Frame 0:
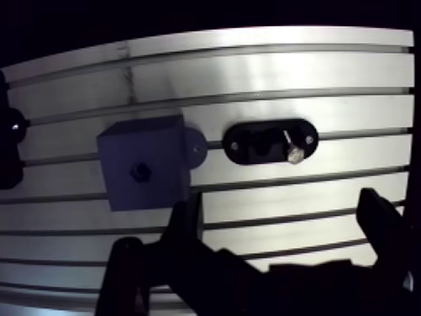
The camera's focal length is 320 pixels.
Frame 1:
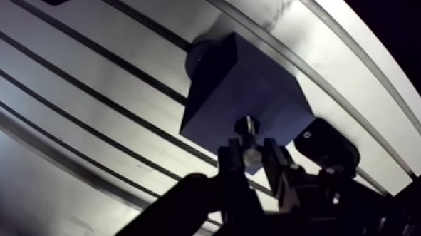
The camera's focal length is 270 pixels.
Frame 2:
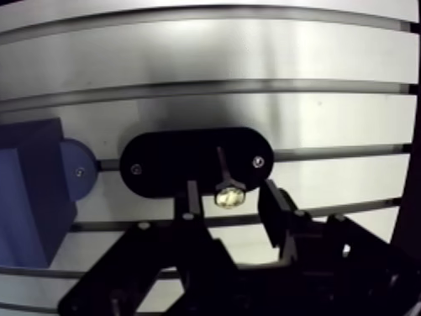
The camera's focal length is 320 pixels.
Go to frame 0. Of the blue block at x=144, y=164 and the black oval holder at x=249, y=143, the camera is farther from the black oval holder.
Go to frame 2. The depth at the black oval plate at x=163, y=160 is 0.210m.
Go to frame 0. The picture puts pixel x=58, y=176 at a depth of 0.366m.
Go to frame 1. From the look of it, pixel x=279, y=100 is 0.188m from the camera.
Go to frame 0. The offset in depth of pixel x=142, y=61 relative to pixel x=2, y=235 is -0.065m.
